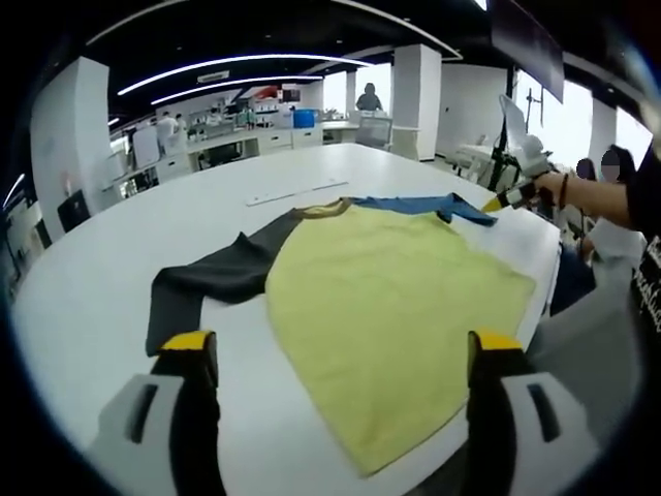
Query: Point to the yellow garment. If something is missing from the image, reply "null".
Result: <392, 310>
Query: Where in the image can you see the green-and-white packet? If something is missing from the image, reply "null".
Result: null
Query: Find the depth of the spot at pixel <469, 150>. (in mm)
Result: about 1914 mm
